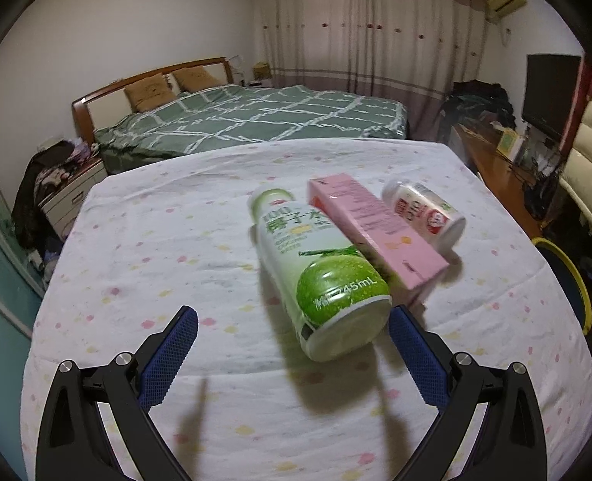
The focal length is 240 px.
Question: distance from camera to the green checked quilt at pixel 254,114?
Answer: About 124.4 cm

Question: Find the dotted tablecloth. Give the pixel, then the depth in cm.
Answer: 158,260, 18.8 cm

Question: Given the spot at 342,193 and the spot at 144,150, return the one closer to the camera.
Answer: The spot at 342,193

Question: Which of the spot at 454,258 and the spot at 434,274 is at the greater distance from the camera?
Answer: The spot at 454,258

